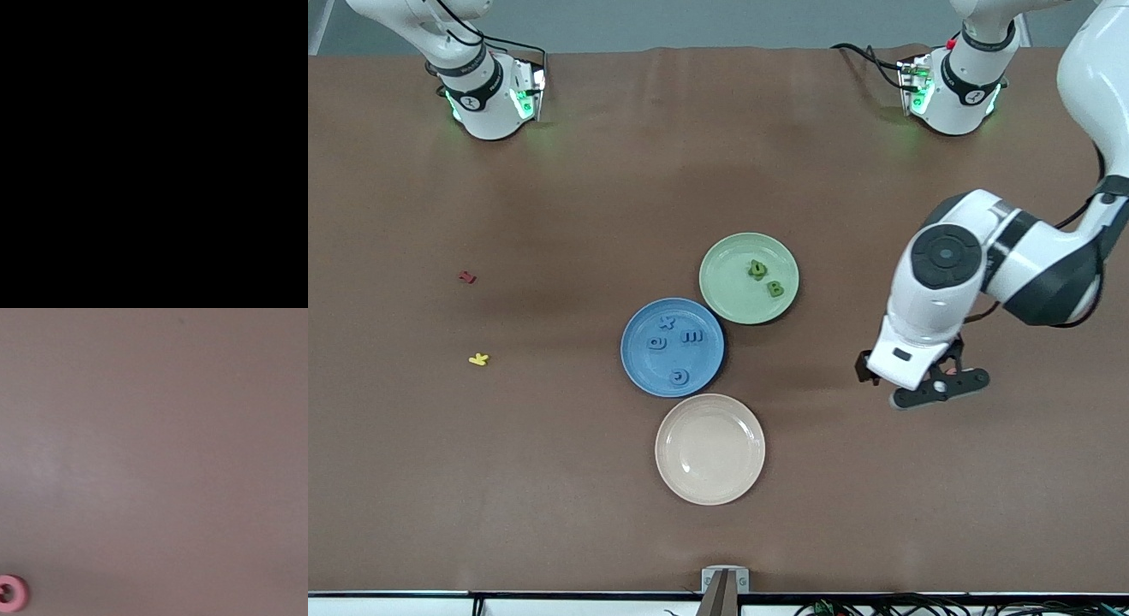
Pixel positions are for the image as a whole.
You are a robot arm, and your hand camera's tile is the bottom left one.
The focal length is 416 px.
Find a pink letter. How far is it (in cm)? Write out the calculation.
Location: (8, 596)
Edges: (6, 575), (6, 612)
Apparent span = 612 - 575 = 37 px
Physical span ≈ 3.2 cm
Depth = focal length * physical span / apparent span = 416 * 3.2 / 37 = 36.0 cm
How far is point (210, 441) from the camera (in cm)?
34.3
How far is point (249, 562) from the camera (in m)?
0.340
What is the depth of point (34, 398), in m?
0.362
